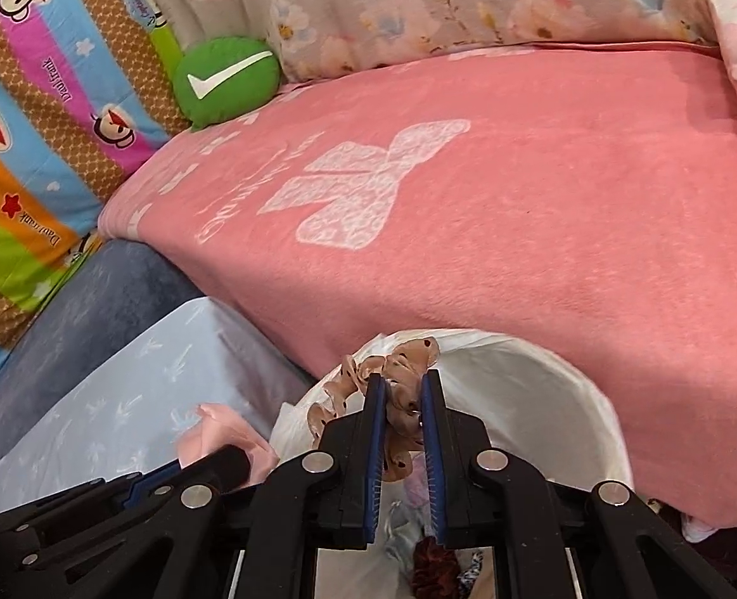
The camera depth at pixel (503,315) is 10.7 inches.
Going straight from pixel (191,316) to pixel (462,400) covers 14.3 inches.
Pixel (488,404) lies at roughly 13.2 inches from the camera.
From pixel (488,404) to pixel (417,298) it is 4.7 inches.
Between pixel (503,315) and pixel (309,85), the distance is 40.3 inches.
